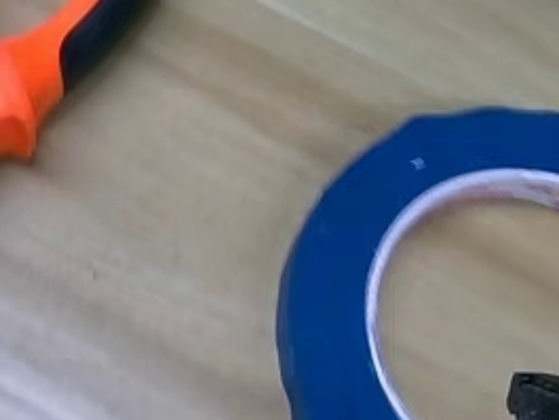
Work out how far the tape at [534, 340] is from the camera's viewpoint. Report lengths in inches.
8.1

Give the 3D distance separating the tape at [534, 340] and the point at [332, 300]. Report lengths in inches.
2.0

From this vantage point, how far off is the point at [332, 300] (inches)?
7.6

